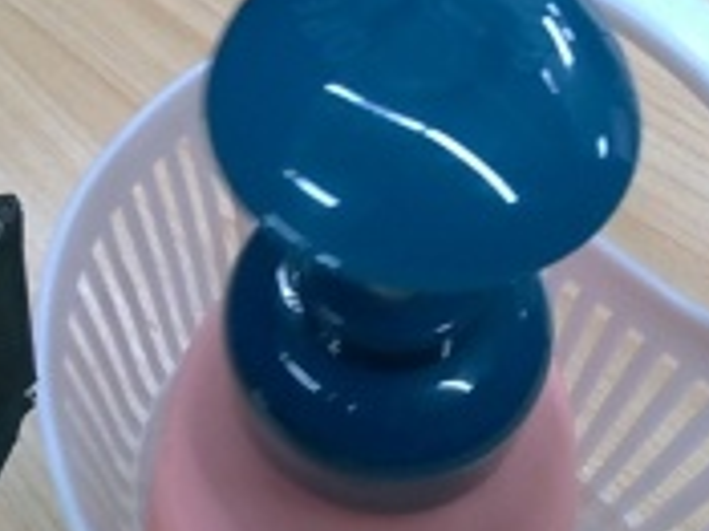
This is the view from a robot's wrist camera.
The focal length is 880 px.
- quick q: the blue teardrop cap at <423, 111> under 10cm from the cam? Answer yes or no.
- yes
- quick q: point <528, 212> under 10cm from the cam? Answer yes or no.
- yes
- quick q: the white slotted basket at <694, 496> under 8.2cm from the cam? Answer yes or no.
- no
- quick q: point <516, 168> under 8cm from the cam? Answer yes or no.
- yes
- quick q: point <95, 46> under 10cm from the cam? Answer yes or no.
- no
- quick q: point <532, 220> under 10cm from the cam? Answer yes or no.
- yes
